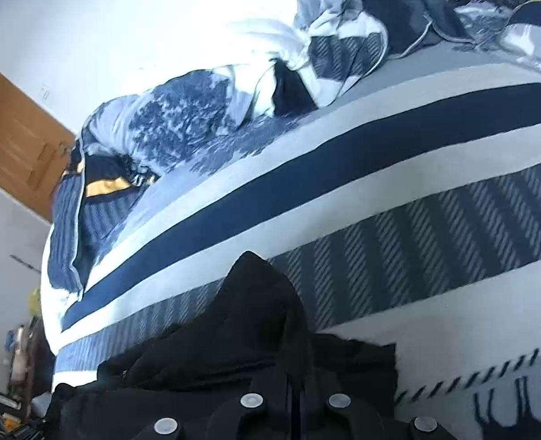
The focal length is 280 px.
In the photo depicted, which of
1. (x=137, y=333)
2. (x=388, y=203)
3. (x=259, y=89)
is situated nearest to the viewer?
(x=388, y=203)

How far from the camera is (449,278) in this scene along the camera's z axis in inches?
6.93

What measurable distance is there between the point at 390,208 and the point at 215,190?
31.6 centimetres

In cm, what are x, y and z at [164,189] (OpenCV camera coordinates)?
(-26.8, -8.5, 66.9)

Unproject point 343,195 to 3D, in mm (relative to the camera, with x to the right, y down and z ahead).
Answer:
(79, -28, 294)

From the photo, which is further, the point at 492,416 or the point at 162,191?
the point at 162,191

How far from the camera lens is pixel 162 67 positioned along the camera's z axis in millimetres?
575

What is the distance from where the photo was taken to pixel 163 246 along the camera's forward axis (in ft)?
1.582

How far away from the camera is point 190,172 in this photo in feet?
2.023

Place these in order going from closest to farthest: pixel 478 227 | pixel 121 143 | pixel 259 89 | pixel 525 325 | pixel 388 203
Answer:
pixel 525 325 → pixel 478 227 → pixel 388 203 → pixel 259 89 → pixel 121 143

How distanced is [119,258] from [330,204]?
55.2 centimetres

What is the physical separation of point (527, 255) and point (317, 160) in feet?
0.897

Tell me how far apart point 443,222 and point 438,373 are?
12.7cm

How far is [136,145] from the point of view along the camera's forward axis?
675mm

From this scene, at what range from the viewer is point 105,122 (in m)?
0.702

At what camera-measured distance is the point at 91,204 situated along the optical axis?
0.740m

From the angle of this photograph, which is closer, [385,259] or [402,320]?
[402,320]

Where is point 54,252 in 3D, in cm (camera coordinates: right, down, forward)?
(-75.4, 6.5, 74.2)

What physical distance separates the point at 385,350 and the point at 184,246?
0.347 m

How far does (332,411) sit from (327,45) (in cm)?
51.0

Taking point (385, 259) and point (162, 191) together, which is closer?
point (385, 259)

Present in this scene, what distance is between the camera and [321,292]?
0.238 meters

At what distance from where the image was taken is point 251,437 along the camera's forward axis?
0.197ft
